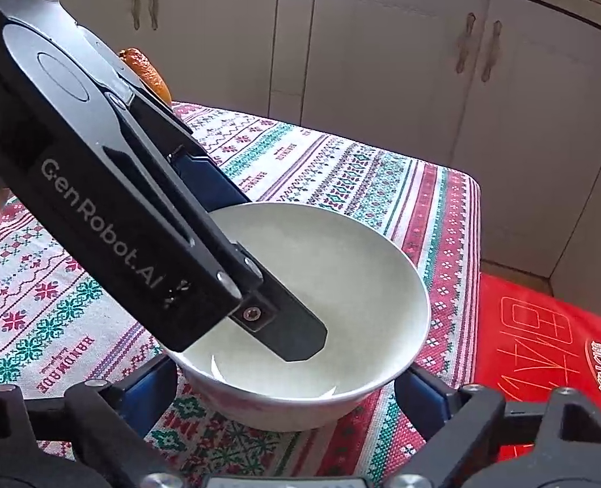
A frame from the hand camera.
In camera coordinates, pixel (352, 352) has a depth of 171 millimeters.
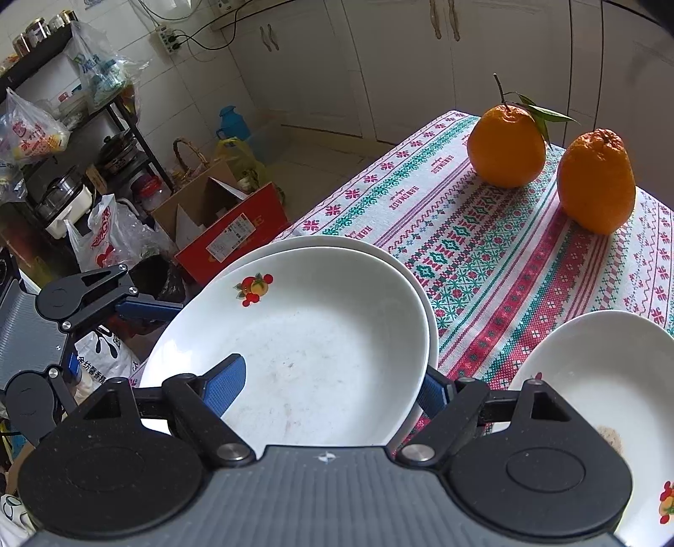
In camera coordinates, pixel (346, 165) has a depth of 1354 millimeters.
